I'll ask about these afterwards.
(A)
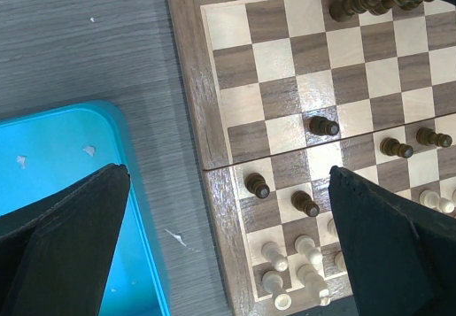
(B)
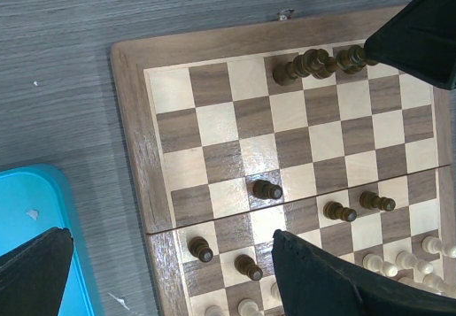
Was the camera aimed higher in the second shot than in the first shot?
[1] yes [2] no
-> 1
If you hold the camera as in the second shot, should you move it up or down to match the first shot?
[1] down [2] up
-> 1
